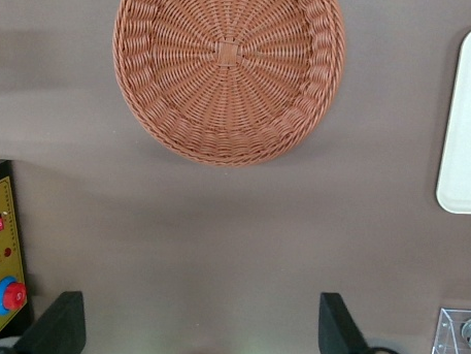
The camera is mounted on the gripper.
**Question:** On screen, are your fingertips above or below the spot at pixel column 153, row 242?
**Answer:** below

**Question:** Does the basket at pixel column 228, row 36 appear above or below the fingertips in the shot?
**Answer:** above

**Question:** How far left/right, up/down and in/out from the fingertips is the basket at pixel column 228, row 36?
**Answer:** right 0.6 cm, up 16.7 cm, forward 40.6 cm

